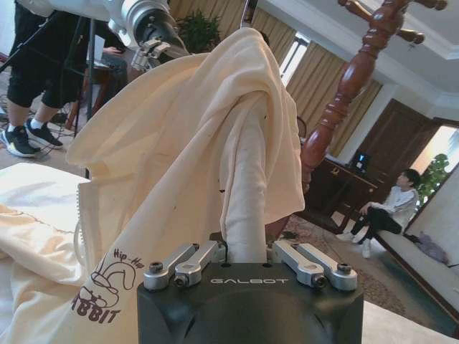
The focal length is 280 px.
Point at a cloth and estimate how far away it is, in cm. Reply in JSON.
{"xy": [378, 218], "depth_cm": 348.7}
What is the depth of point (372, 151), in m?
4.478
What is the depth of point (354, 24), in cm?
378.1
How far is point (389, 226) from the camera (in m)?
3.458
